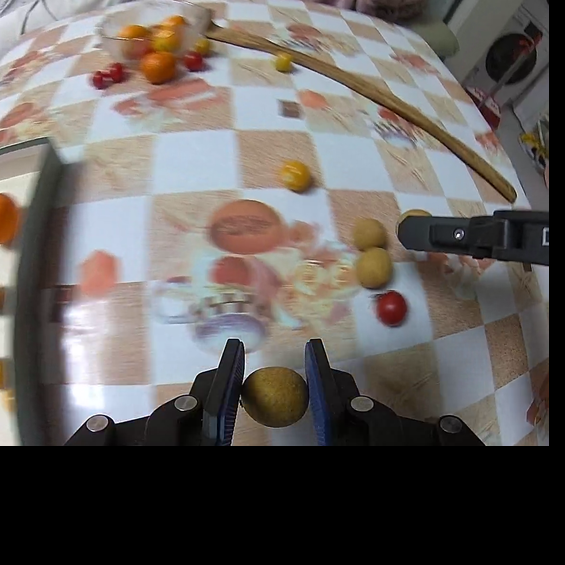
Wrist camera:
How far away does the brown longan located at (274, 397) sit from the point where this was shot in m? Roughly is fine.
0.09 m.

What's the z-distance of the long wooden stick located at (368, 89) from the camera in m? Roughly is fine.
0.30 m.

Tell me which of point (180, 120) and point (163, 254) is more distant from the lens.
Point (180, 120).

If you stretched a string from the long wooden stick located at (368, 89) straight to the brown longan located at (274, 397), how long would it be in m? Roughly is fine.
0.32 m.

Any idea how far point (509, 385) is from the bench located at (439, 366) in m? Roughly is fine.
0.10 m.

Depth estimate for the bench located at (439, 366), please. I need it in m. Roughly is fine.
0.18 m.

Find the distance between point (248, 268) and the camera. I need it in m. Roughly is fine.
0.19 m.

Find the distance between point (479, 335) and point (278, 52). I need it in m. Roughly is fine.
0.36 m.

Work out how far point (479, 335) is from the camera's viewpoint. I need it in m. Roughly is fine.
0.19 m.

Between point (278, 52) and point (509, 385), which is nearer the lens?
Point (509, 385).

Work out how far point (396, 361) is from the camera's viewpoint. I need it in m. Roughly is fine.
0.17 m.

